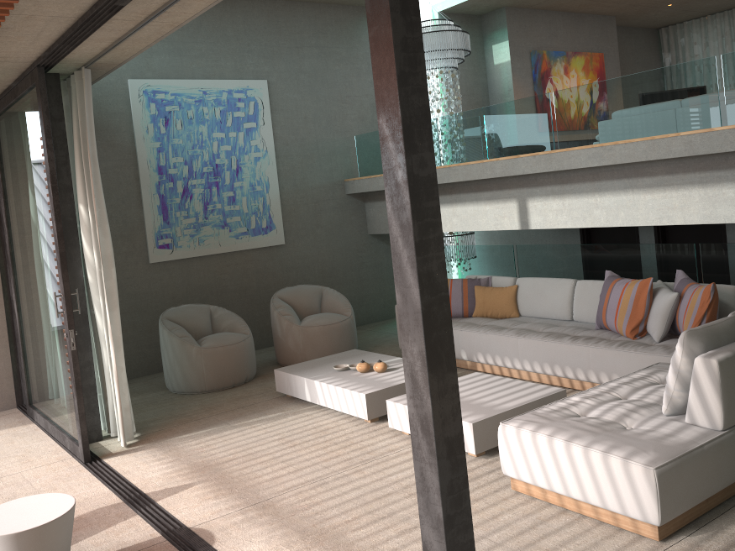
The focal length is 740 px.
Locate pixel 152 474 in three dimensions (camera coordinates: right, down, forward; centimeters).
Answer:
(-146, 135, 517)

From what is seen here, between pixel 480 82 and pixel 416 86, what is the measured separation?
9.35 metres

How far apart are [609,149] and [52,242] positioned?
4635 millimetres

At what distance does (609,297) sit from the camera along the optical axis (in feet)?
20.0

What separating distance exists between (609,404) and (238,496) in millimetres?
2266

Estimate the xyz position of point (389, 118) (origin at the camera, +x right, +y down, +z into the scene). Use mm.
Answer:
(69, -491, 2297)

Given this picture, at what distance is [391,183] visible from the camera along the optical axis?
2.34 metres

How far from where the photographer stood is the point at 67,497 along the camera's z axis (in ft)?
12.7

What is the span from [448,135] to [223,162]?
8.82ft

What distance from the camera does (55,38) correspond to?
4.68 m

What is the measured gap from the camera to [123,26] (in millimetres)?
4565

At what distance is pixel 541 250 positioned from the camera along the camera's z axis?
8271 mm

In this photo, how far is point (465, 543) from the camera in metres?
2.44

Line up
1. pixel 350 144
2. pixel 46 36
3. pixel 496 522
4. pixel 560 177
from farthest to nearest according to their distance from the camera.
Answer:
pixel 350 144 → pixel 560 177 → pixel 46 36 → pixel 496 522

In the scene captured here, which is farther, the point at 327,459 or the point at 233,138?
the point at 233,138

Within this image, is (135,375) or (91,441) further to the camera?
(135,375)

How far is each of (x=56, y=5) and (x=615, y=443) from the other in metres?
3.73

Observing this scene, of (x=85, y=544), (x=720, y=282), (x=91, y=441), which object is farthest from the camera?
(x=720, y=282)

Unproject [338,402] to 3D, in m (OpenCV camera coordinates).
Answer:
(-0.23, 1.00, 5.99)

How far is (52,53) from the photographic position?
4935 millimetres

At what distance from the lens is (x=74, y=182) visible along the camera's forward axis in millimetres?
6109

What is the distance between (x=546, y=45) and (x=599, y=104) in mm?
5088

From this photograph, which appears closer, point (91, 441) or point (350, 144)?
point (91, 441)
